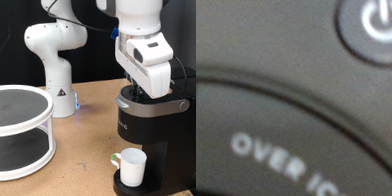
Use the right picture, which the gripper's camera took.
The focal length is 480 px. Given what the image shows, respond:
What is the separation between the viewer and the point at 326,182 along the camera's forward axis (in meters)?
0.054

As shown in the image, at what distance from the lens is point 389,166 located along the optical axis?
5.5cm

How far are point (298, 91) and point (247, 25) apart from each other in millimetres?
11

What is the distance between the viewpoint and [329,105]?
5.8cm

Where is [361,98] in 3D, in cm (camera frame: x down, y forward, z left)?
(0.0, 5.9, -0.8)

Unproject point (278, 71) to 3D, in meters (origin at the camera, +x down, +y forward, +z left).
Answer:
(-0.003, 0.060, 0.002)

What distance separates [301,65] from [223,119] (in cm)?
1.2

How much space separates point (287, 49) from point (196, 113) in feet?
0.046

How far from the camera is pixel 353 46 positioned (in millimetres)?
61

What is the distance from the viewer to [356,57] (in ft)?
0.198

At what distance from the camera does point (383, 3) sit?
0.206 ft

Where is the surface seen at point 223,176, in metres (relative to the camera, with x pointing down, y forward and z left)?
(0.009, 0.055, 0.008)

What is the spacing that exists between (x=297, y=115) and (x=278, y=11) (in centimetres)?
1.5

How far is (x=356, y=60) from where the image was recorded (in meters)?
0.060

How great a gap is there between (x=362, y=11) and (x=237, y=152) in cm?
2.4

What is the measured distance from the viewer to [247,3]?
6.3cm

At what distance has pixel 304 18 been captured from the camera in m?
0.062
